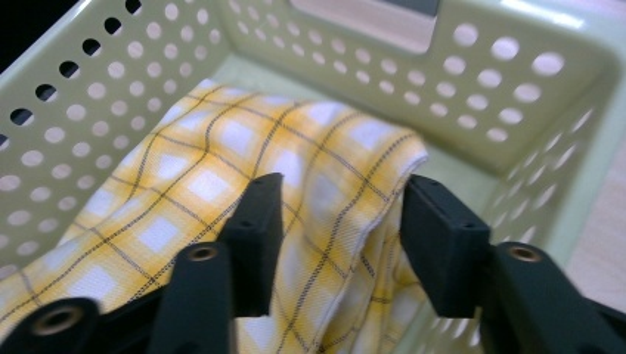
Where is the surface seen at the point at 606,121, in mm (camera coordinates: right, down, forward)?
(81, -15, 88)

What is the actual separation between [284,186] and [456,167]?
0.315ft

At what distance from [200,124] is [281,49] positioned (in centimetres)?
8.3

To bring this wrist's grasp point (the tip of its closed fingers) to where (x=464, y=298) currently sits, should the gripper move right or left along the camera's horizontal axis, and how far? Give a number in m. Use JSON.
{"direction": "right", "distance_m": 0.025}

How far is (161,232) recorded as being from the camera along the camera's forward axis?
0.135 meters

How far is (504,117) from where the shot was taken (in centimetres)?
14.1

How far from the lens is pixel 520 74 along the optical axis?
121mm

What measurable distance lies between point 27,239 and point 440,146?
231 mm

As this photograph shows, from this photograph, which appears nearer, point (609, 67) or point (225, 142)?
point (609, 67)

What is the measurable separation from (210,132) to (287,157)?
0.040 metres

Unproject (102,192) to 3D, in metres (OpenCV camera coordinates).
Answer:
(-0.109, 0.008, 0.166)

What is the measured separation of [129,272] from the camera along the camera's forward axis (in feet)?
0.412

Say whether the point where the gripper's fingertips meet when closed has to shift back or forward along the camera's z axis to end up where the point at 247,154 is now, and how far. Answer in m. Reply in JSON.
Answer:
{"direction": "forward", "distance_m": 0.032}

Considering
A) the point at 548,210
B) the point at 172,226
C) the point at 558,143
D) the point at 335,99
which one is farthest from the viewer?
the point at 335,99

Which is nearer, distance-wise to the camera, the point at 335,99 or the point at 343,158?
the point at 343,158

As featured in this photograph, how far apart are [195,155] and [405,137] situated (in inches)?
3.91

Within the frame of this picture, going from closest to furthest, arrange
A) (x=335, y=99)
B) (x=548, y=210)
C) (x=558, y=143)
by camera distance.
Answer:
(x=548, y=210) → (x=558, y=143) → (x=335, y=99)

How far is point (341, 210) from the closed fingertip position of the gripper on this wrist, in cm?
1.0

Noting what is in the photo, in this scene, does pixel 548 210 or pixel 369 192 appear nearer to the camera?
pixel 548 210

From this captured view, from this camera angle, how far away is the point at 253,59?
0.733 ft

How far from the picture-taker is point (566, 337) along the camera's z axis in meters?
0.045

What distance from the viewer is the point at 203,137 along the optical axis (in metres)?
0.153

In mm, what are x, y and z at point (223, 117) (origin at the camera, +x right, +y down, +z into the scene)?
(-41, -28, 149)

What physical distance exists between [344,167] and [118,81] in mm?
138

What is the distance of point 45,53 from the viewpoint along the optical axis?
0.143 meters

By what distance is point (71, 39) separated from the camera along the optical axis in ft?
0.486

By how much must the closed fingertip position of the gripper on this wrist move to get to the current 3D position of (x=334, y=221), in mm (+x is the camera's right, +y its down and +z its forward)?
(-1, 10, 9)
